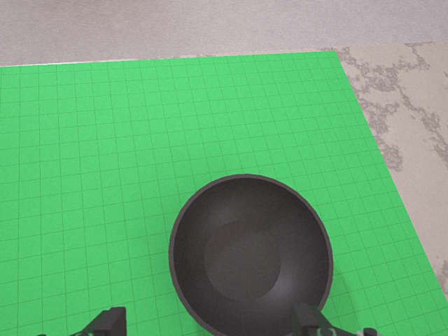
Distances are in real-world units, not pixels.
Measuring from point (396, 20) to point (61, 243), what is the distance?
1614 millimetres

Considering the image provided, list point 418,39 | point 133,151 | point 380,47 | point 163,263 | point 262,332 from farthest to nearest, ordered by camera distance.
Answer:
point 418,39 → point 380,47 → point 133,151 → point 163,263 → point 262,332

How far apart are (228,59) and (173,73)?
0.185 feet

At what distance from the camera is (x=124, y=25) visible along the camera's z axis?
1136 mm

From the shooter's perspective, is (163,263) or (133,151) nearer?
(163,263)

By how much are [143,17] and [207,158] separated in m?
1.072

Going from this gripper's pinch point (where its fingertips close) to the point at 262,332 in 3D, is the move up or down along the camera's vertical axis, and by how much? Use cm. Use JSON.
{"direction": "down", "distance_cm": 3.3}

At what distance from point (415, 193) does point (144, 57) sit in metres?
0.992

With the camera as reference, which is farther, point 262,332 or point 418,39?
point 418,39

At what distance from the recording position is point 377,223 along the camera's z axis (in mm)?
272

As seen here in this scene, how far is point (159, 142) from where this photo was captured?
26.6cm

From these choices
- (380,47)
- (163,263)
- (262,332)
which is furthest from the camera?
(380,47)

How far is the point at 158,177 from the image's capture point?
0.834 feet

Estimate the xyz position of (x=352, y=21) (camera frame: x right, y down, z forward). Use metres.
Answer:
(0.529, -0.601, 1.360)

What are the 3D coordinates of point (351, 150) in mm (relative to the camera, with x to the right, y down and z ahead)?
(115, -16, 298)

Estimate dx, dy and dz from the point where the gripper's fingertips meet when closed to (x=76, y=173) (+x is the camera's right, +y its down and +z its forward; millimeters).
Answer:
(-103, -63, 102)

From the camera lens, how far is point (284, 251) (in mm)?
242

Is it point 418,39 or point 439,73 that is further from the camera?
point 418,39

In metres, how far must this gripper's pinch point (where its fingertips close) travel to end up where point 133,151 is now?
0.155

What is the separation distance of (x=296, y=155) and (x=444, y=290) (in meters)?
0.155

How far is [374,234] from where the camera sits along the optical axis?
0.267 metres

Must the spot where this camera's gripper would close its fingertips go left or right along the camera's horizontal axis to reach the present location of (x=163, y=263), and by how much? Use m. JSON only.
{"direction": "left", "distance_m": 0.036}

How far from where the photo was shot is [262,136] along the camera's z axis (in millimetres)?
287

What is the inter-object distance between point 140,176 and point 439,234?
252 millimetres

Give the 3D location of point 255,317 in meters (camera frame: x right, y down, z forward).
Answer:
(0.020, 0.097, 0.214)

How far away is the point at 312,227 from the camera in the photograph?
0.756 feet

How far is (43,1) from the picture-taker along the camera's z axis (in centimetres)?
111.5
